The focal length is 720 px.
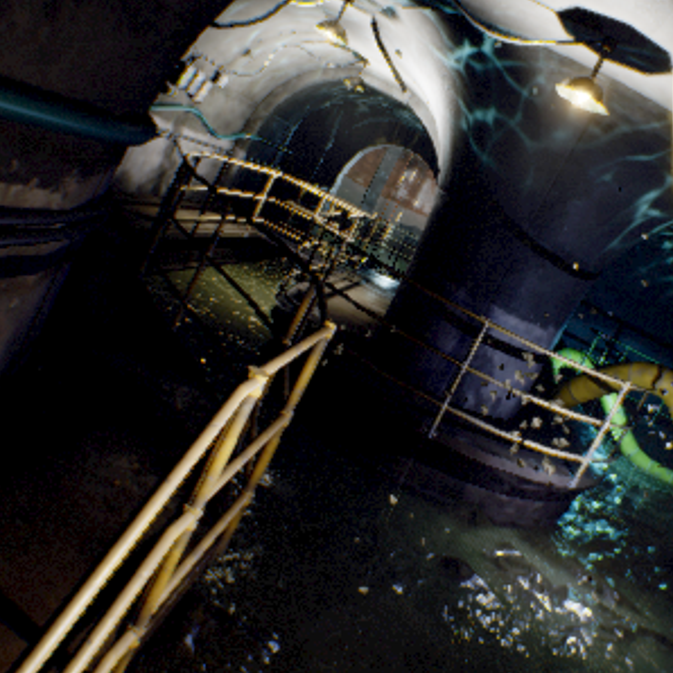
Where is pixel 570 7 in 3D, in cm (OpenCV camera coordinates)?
(173, -243, 499)

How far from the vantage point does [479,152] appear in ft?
26.8

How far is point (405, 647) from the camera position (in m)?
5.46

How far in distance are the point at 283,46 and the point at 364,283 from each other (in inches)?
187

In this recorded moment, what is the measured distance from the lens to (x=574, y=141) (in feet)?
23.8

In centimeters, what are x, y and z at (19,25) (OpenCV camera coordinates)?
(-109, -111, 273)

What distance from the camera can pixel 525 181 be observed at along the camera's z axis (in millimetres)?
7841

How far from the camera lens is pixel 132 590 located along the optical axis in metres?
2.24

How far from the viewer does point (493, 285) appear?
8338 millimetres

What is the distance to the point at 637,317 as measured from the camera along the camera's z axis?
52.5ft

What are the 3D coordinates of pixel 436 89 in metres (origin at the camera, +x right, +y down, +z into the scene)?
(1.28, -3.06, 8.67)

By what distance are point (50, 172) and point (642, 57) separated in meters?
4.23

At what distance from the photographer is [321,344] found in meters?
3.64

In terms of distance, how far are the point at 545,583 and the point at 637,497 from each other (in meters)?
5.80

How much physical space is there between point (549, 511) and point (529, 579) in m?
2.01

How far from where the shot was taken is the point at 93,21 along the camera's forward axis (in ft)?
10.00
